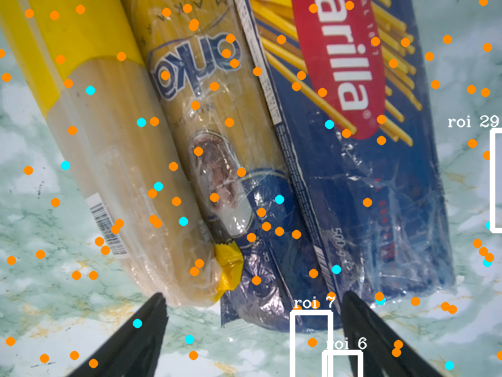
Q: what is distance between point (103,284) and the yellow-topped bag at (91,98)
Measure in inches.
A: 5.9
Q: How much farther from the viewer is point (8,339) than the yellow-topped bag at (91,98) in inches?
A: 4.3
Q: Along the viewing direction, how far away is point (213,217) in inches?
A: 4.7
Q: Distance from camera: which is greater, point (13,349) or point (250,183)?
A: point (13,349)
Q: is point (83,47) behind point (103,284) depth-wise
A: No
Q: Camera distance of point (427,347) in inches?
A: 6.4
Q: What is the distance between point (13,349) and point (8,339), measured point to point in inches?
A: 0.4
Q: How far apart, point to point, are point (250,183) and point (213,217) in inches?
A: 1.1
